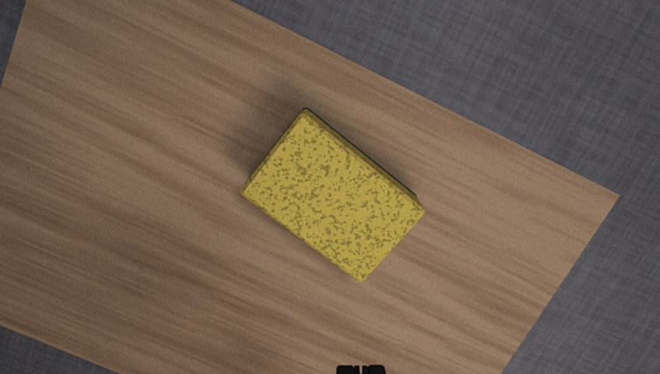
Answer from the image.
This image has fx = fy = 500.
> What's the depth of the sponge @ (x=332, y=195) in this frame?
Approximately 27.4 cm
> Need depth of pixel (x=412, y=296) from the camera.
Approximately 32.4 cm
> Give an estimate of the distance between the sponge @ (x=332, y=195) and pixel (x=33, y=149).
Approximately 18.4 cm
> Could you estimate how far pixel (x=173, y=183) is from the camera?
Approximately 30.5 cm
> How far does the camera sit from pixel (x=156, y=194)?
Approximately 30.7 cm
> Say the depth of pixel (x=421, y=70).
Approximately 28.6 cm
